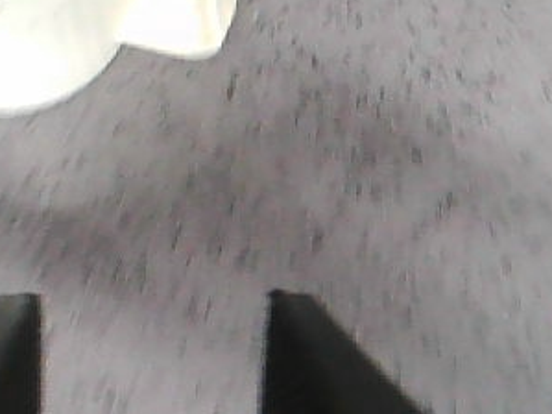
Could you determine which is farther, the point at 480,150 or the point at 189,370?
the point at 480,150

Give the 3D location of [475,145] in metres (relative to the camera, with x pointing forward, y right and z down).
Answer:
(0.256, 0.053, -0.017)

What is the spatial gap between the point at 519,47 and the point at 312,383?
0.195 metres

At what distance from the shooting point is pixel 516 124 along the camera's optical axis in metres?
0.258

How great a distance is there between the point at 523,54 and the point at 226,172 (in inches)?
3.53

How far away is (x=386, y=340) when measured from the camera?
9.45 inches

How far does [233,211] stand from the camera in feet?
0.802

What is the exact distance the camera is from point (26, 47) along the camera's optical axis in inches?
8.03

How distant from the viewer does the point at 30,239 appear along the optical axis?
23.7 centimetres

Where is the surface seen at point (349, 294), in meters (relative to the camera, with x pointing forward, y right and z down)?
(0.242, 0.019, 0.022)

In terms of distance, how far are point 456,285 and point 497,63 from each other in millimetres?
64

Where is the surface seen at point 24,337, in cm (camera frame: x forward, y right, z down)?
(10.0, -2.8, 1.5)

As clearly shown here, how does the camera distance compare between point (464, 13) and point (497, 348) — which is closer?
point (497, 348)

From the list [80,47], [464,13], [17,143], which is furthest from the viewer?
[464,13]

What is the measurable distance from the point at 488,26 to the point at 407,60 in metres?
0.025

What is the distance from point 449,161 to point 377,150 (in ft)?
0.063

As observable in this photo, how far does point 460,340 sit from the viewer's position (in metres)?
0.242

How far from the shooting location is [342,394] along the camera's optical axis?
8.7 cm

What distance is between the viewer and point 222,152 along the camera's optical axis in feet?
0.813

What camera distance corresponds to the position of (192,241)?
24.1 cm

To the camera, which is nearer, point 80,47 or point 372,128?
point 80,47

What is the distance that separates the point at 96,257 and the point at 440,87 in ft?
0.346

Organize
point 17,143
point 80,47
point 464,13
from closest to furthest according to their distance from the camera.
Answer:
point 80,47 → point 17,143 → point 464,13
